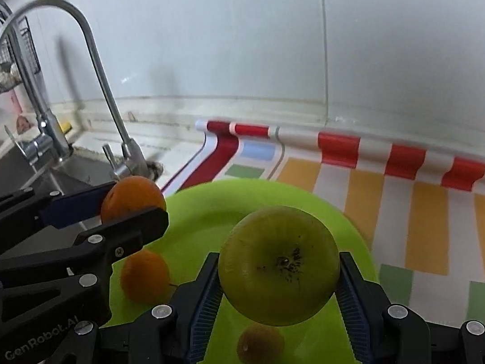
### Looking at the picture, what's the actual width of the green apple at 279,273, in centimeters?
about 4.4 centimeters

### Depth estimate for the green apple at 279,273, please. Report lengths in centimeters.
about 9.1 centimeters

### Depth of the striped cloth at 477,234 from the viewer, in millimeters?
about 203 millimeters

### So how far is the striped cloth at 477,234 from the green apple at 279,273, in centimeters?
about 21.3 centimeters

